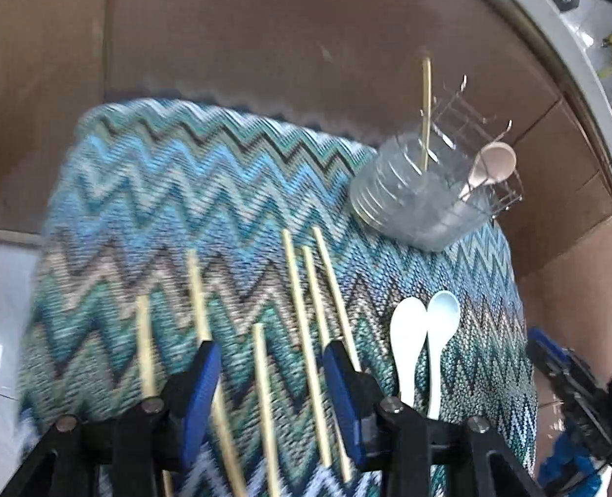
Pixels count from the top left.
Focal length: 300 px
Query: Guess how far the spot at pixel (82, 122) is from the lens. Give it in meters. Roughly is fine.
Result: Approximately 0.23 m.
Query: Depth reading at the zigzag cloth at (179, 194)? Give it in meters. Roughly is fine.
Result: Approximately 0.24 m.
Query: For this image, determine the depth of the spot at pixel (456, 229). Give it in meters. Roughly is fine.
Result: Approximately 0.29 m.
